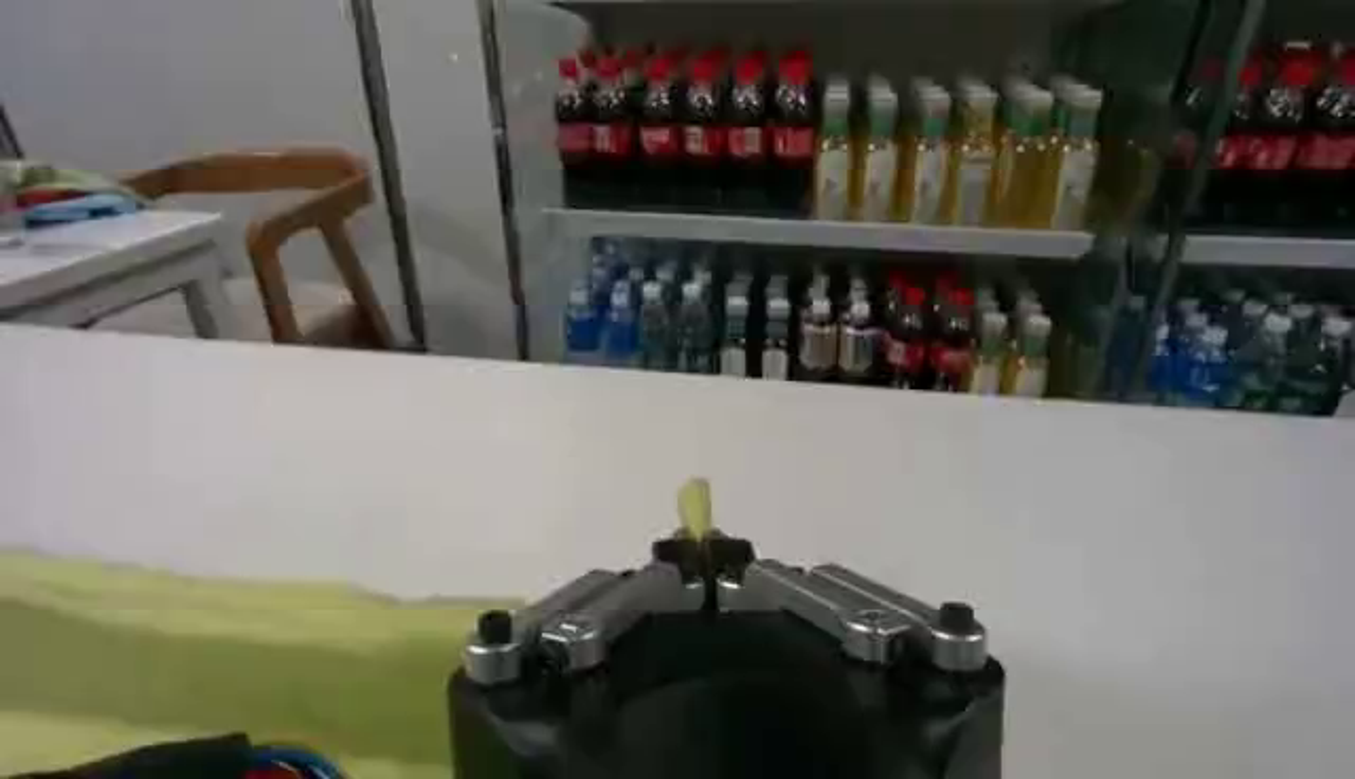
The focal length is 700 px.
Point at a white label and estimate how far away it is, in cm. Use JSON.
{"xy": [1080, 157], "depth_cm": 104.5}
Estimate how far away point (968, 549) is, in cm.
33.5
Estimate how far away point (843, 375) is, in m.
1.261
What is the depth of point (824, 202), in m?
1.138
